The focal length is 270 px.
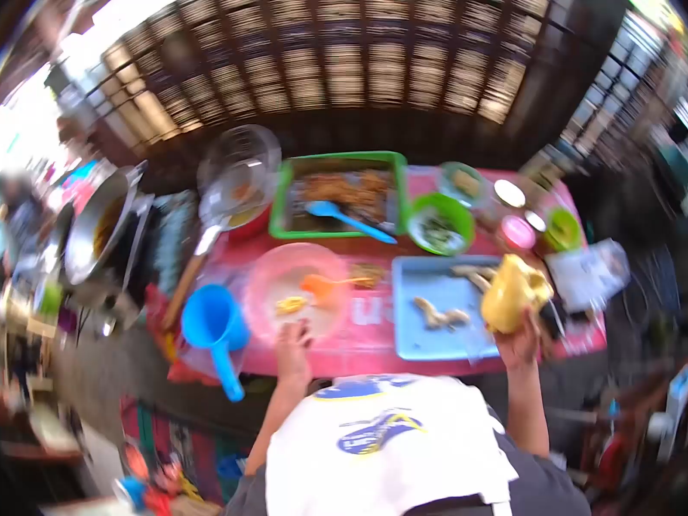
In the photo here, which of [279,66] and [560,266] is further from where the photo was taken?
[279,66]

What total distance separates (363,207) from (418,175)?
18.9cm

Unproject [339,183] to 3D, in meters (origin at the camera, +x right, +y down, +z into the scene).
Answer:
(-0.015, -0.215, 0.739)

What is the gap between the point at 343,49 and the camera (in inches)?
29.09

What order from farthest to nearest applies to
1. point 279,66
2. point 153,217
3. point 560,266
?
point 279,66 → point 153,217 → point 560,266

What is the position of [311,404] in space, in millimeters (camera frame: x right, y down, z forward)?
(-39, 164, 263)

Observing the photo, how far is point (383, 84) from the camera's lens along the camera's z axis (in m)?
0.884

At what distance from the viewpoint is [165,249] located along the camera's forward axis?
72.8cm

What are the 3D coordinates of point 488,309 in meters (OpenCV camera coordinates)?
(0.210, 0.076, 0.339)

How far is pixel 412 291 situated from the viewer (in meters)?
0.591

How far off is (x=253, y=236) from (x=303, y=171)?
24.2 centimetres

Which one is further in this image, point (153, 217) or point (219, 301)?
point (153, 217)

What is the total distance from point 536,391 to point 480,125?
1079 mm

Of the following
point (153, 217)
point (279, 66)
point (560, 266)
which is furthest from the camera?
point (279, 66)

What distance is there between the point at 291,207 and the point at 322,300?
0.296m

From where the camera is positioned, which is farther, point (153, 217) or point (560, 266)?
point (153, 217)

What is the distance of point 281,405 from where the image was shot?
361 millimetres

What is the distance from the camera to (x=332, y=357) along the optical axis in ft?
1.819

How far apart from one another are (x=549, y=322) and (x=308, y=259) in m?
0.607

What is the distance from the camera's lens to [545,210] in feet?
2.044

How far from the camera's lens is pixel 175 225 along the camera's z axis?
2.536 feet

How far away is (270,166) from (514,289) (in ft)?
1.950

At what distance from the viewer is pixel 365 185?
2.399 feet
